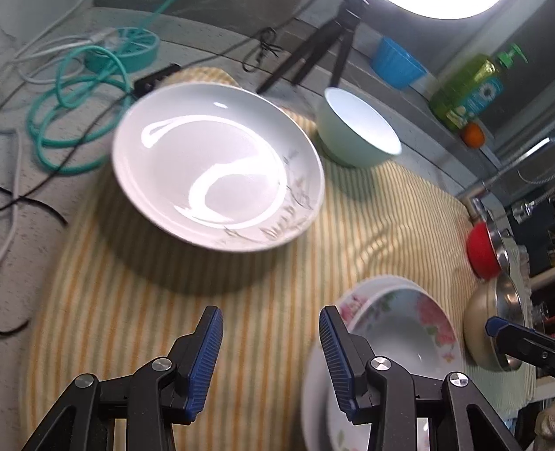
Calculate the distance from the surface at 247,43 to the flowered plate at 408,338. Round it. 0.46 m
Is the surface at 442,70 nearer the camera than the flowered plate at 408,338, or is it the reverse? the flowered plate at 408,338
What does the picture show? A black gripper reaches over a countertop with floral-patterned white dishes on a striped yellowish cloth, with a green bottle and cables nearby.
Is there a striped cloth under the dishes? Yes, there is a striped cloth under the dishes.
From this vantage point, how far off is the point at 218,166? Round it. 0.22 m
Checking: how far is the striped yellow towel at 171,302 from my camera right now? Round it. 0.16 m
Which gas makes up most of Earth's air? Nitrogen
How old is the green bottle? I can't tell its age from the photo.
